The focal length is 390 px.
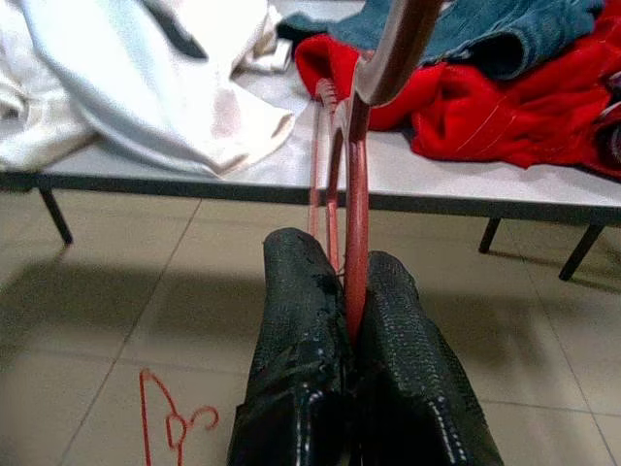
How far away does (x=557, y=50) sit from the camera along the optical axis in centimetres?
26.8

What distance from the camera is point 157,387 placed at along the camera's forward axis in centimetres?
88.7

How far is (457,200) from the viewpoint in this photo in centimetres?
26.2

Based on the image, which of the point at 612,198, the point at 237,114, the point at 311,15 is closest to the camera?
the point at 612,198

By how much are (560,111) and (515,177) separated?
57 millimetres

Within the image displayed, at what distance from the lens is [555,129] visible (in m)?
0.280

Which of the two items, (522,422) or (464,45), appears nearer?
(464,45)

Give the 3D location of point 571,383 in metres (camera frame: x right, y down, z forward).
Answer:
(0.601, 0.353, 0.902)

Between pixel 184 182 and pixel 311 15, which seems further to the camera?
pixel 311 15

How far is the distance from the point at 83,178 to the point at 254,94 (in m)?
0.180

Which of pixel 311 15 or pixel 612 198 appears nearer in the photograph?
pixel 612 198

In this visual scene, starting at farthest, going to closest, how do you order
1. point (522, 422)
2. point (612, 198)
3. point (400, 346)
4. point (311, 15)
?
point (522, 422), point (311, 15), point (612, 198), point (400, 346)

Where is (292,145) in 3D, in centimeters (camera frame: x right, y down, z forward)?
(-1.3, -6.7, 31.3)

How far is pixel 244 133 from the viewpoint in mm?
320

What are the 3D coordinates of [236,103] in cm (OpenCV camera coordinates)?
(-6.3, -10.9, 33.9)

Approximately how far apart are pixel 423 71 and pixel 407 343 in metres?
0.288

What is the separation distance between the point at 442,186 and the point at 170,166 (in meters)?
0.193

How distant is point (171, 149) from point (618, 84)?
32.7cm

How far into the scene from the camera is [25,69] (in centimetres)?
33.5

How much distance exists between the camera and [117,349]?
0.960 meters

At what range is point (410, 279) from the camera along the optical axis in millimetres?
79

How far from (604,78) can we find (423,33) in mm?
312

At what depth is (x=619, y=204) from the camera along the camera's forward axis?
0.845 ft
